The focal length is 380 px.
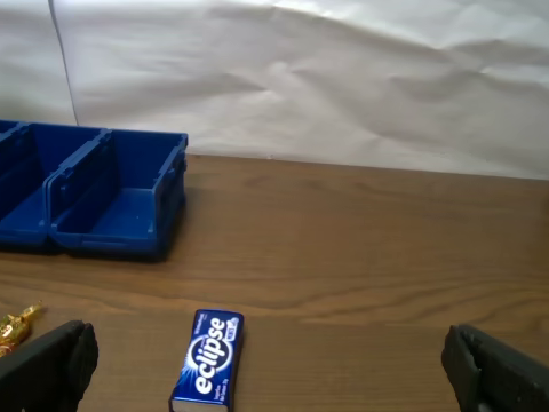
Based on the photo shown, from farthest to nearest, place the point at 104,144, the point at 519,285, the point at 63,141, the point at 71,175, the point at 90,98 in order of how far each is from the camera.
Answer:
the point at 90,98 > the point at 63,141 > the point at 104,144 > the point at 519,285 > the point at 71,175

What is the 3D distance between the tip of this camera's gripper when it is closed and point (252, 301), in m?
0.243

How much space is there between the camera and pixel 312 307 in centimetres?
33.6

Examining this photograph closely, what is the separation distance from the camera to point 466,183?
596 mm

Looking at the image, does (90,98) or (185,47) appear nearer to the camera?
(185,47)

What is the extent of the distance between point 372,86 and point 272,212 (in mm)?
253

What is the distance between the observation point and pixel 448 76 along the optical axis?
1.804 ft

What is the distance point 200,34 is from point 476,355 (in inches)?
21.48

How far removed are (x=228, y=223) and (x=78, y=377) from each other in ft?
1.181

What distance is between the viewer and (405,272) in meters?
0.388

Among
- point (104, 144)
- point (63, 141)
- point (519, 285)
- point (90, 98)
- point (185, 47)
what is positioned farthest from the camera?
point (90, 98)

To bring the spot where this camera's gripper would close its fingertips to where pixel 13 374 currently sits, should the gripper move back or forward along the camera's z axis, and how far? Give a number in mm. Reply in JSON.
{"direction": "back", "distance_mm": 34}

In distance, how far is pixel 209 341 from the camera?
0.870ft

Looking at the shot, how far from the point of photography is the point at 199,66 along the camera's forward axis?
0.550 meters

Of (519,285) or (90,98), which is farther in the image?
(90,98)

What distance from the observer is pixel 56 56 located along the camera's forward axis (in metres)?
0.547

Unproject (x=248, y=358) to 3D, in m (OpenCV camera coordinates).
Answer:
(-0.019, 0.116, 0.283)

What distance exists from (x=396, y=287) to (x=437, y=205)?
0.209 meters

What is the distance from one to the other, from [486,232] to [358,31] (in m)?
0.319

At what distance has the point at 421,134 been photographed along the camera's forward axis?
597 millimetres

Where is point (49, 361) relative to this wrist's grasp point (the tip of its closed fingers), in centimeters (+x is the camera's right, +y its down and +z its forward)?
(-4.4, -0.1, -2.6)

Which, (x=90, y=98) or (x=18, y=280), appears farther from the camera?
(x=90, y=98)

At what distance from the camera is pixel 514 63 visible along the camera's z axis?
1.772ft

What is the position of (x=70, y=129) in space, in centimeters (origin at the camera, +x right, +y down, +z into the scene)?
(-25.0, -9.3, 45.7)

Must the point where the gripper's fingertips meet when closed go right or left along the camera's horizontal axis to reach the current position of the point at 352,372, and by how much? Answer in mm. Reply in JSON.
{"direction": "right", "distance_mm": 59}

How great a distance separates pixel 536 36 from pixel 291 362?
0.556 meters

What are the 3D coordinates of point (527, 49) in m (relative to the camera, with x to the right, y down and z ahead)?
(0.360, -0.222, 0.530)
